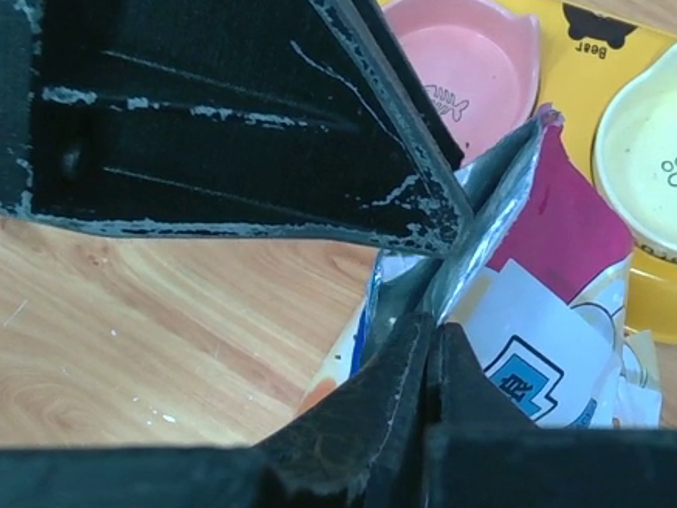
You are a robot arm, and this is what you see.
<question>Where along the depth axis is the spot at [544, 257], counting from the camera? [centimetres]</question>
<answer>16.7</answer>
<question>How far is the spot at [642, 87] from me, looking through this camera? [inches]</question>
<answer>15.3</answer>
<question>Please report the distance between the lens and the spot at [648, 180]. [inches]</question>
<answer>15.5</answer>
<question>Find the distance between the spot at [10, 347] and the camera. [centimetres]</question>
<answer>49.1</answer>
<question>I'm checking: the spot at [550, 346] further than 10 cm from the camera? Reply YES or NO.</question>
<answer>YES</answer>
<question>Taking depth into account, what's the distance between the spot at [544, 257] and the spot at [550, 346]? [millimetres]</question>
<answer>25</answer>
